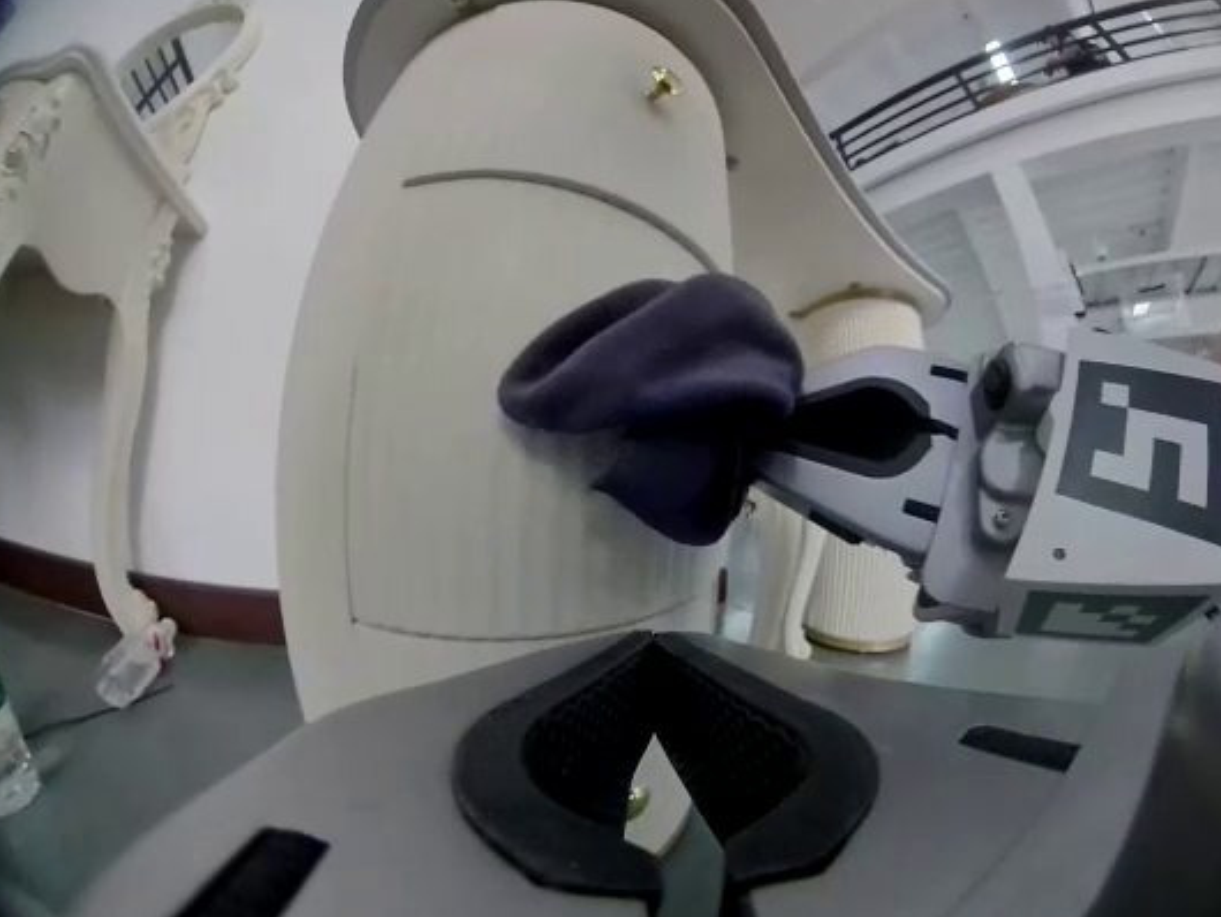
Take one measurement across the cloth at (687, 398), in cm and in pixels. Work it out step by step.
True span ~ 10.5 cm
Edges: (569, 314), (761, 450)
Span in the image = sqrt((761 - 569)**2 + (450 - 314)**2) = 235 px
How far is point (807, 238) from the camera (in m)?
0.490
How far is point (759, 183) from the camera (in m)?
0.386
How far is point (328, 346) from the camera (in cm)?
13.9
